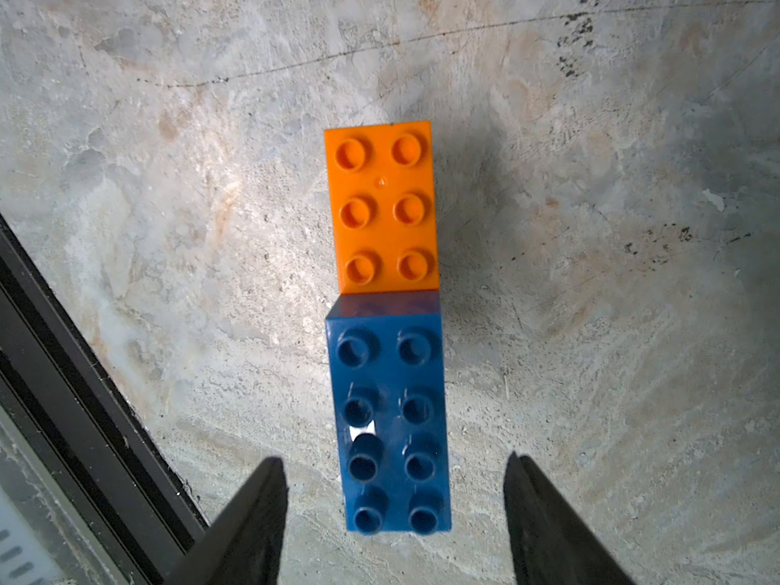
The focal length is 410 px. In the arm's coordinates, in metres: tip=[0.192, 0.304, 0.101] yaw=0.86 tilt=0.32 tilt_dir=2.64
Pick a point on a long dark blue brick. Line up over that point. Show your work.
Long dark blue brick: at (389, 392)
Going straight down, the gripper lands at: (390, 433)
Gap right in the image ≈ 0.000 m
Gap up in the image ≈ 0.012 m
Image right, in the arm's axes = (cos(yaw), sin(yaw)) = (cos(0.86), sin(0.86)) = (0.652, 0.758)
Image up, in the arm's axes = (-sin(yaw), cos(yaw)) = (-0.758, 0.652)
Move = gap right × image right + gap up × image up = 0.000 × (0.652, 0.758) + 0.012 × (-0.758, 0.652) = (-0.009, 0.008) m
New position = tip + move = (0.192, 0.304) + (-0.009, 0.008) = (0.183, 0.312) m
Length of the move = √((-0.009)² + 0.008²) = 0.012 m
Lined up already (within 0.02 m)? 0.012 < 0.02, so yes
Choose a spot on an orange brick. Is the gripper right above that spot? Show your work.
Orange brick: at (383, 206)
Going straight down, the gripper lands at: (390, 433)
Gap right in the image ≈ -0.003 m
Gap up in the image ≈ 0.058 m
Image right, in the arm's axes = (cos(yaw), sin(yaw)) = (cos(0.86), sin(0.86)) = (0.652, 0.758)
Image up, in the arm's axes = (-sin(yaw), cos(yaw)) = (-0.758, 0.652)
Move = gap right × image right + gap up × image up = -0.003 × (0.652, 0.758) + 0.058 × (-0.758, 0.652) = (-0.046, 0.036) m
New position = tip + move = (0.192, 0.304) + (-0.046, 0.036) = (0.146, 0.340) m
Length of the move = √((-0.046)² + 0.036²) = 0.058 m
Lined up (within 0.02 m)? 0.058 ≥ 0.02, so no
